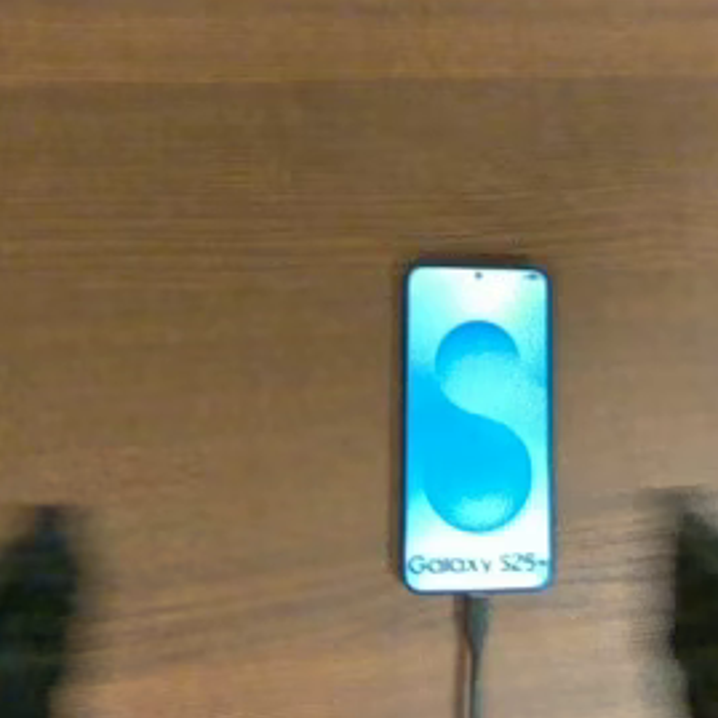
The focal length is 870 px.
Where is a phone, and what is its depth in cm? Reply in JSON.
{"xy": [479, 340], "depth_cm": 43.4}
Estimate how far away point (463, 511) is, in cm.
42.1
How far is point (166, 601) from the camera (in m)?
0.399
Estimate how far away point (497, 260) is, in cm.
45.1
